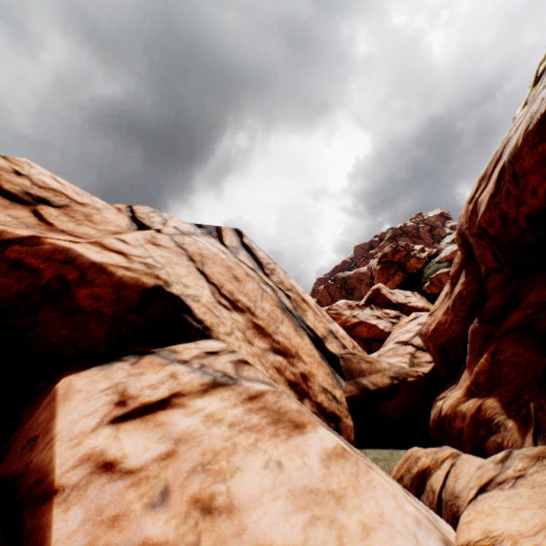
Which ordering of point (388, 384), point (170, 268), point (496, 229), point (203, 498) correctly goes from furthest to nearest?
1. point (388, 384)
2. point (170, 268)
3. point (496, 229)
4. point (203, 498)

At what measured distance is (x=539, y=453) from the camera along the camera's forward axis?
3.92 m

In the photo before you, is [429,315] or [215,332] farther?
[429,315]

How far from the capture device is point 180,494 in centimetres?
406

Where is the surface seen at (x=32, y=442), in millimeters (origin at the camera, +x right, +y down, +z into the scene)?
(-3978, 2810, 5256)

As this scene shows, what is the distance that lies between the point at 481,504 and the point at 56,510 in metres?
5.31

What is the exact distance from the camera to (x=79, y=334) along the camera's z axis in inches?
291

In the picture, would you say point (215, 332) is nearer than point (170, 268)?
Yes

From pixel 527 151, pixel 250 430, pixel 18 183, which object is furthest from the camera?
pixel 18 183

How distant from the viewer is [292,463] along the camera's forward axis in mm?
4533

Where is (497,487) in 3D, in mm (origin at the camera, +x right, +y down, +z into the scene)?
(2918, 2781, 3989)

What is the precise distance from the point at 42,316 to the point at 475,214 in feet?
38.9

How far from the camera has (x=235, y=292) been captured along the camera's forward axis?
1227 centimetres

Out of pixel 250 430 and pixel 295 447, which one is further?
pixel 250 430

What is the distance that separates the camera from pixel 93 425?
5.15 m

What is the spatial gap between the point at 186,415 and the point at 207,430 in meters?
0.56

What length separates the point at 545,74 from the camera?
7.77 metres

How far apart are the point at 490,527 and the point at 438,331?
33.5 feet

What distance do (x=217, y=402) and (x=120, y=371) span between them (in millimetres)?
2369

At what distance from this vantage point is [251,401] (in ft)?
19.3

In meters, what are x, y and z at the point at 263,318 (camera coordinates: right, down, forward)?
(-0.38, 1.84, 12.46)

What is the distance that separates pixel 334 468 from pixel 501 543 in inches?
79.6

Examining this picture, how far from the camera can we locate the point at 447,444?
850 cm
